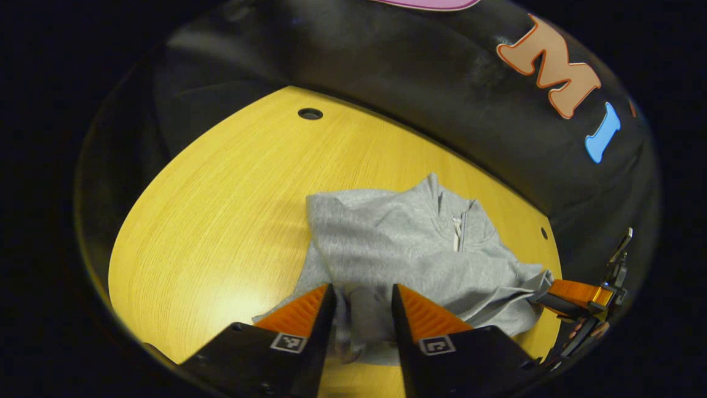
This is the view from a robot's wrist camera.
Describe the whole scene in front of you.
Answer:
A grey garment with a collar lies partly folded on a light wooden table, with my black and orange gripper fingers at its near edge. Another orange and black gripper is at the garment's right side. A black wall with colourful letters on it stands behind the table.
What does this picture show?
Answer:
It shows two orange and black grippers handling a grey garment on a light wooden table in front of a black wall.
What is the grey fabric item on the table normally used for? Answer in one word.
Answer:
Wearing
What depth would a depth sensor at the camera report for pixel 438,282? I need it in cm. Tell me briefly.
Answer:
20.0 centimetres, roughly.
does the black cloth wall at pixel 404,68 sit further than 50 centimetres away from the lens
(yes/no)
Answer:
no
